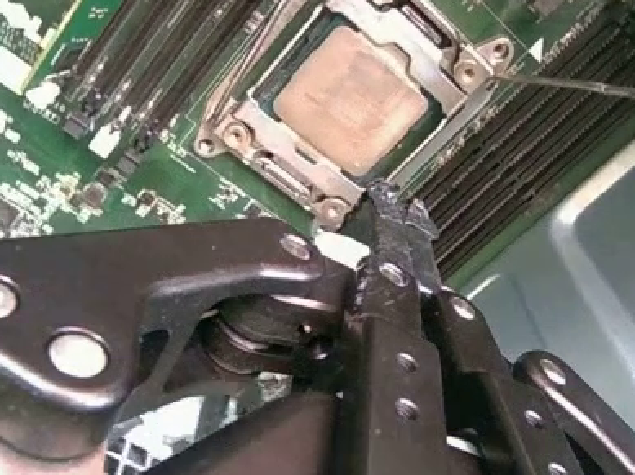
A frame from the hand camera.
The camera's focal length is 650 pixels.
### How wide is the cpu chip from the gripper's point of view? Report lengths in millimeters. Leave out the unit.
44

